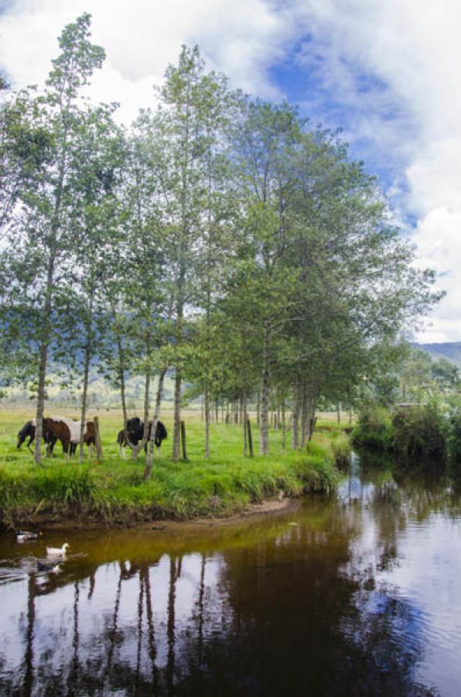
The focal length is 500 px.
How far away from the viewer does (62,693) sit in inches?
315

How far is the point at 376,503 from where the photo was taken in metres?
25.1

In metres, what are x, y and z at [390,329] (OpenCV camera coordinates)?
(9.34, -1.10, 29.20)

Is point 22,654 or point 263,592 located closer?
point 22,654

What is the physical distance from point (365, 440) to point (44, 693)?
52282mm

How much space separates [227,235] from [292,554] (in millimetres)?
14238

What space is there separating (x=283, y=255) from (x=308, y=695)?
83.1 ft

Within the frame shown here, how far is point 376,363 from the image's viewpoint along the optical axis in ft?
99.6

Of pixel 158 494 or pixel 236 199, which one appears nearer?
pixel 158 494

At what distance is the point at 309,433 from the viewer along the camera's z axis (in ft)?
137

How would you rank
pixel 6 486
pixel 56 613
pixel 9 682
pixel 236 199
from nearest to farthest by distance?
1. pixel 9 682
2. pixel 56 613
3. pixel 6 486
4. pixel 236 199

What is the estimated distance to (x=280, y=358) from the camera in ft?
91.4

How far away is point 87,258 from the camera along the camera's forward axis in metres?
20.2

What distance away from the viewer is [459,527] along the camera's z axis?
20.3 metres

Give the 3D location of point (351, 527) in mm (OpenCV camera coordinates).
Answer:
(4732, 6970, 19625)

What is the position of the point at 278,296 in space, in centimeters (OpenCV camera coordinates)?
(260, -281, 2705)

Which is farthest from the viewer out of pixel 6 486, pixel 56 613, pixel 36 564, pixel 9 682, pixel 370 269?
pixel 370 269

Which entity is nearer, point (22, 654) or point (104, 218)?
point (22, 654)

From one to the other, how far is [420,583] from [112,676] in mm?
8686

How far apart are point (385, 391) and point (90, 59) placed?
25.3 meters

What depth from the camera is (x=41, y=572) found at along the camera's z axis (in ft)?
42.0

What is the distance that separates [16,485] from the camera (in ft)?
54.5

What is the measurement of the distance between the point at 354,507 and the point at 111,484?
469 inches
